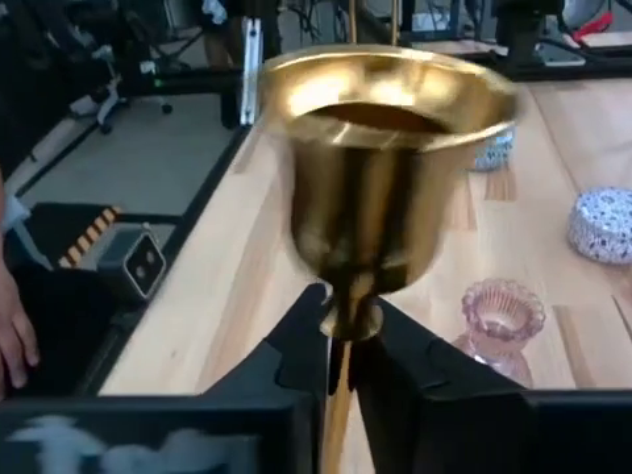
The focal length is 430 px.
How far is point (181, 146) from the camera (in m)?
2.465
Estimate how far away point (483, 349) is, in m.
0.219
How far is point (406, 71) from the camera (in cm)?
8.3
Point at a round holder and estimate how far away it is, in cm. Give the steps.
Pixel: (618, 217)
Endpoints: (604, 262), (628, 189)
Apparent span = √((628 − 604)² + (262 − 189)²) = 77 px
Real span ≈ 6.3 cm
Distance = focal length × real span / apparent span = 430 × 6.3 / 77 = 35.2 cm
